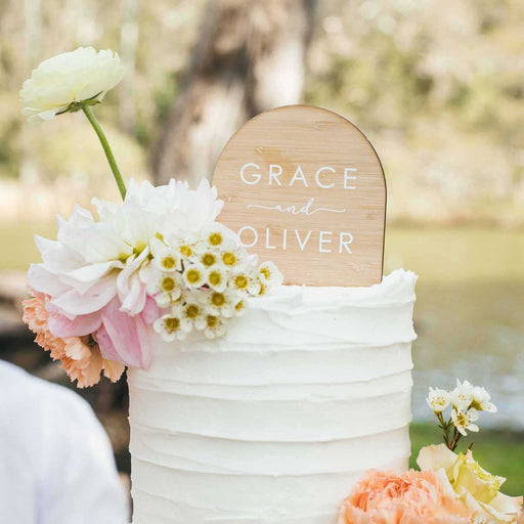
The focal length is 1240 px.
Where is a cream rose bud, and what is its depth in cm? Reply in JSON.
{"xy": [70, 82], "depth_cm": 66.4}
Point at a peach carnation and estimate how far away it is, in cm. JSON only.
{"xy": [69, 347], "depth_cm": 65.4}
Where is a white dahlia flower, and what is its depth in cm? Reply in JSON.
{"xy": [116, 260], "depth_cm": 63.8}
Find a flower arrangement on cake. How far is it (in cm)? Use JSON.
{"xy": [128, 251], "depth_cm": 63.7}
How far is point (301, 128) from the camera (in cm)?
69.6
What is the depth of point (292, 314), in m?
0.646
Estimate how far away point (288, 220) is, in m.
0.693
